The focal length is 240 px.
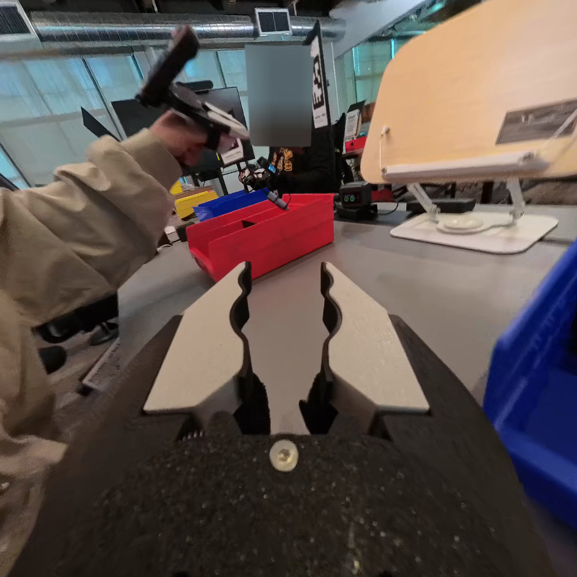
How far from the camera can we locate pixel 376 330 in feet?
0.281

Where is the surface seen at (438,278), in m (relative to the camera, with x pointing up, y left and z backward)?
(0.014, -0.214, -0.346)

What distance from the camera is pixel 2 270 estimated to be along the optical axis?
327 millimetres

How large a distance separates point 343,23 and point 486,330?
7.178 metres

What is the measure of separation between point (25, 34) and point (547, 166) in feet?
16.455

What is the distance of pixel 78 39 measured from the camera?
314.7 cm

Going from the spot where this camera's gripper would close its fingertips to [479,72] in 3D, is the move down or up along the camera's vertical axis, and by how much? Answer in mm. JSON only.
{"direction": "up", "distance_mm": 288}

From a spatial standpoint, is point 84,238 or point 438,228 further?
point 438,228

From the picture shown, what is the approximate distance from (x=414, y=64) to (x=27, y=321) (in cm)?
73.4

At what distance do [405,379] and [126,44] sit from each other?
536.9 centimetres

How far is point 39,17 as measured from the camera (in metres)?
2.878

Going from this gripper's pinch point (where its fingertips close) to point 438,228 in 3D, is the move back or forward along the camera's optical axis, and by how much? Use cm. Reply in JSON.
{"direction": "forward", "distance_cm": 32.8}

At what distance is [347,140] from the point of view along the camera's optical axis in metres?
3.250

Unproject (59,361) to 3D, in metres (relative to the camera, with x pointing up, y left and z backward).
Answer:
(-0.116, 0.365, -0.386)

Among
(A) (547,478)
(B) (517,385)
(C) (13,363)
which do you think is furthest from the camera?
(C) (13,363)

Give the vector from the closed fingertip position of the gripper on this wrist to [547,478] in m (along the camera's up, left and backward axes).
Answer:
(-0.102, -0.119, 0.042)

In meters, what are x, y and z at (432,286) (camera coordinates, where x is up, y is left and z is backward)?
(0.003, -0.198, -0.333)

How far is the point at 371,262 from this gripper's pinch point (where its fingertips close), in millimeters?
322

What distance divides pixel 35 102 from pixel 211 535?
5.831 m

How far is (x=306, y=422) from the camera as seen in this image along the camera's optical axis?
0.682 ft

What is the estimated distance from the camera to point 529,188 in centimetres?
245.6

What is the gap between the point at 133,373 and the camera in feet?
0.233

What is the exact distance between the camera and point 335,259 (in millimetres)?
476

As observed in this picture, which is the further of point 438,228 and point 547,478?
point 438,228

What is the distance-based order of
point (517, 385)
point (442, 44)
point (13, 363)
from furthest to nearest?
point (442, 44), point (13, 363), point (517, 385)

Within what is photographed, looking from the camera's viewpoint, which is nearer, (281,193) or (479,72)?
(479,72)

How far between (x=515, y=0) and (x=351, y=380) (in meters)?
0.539
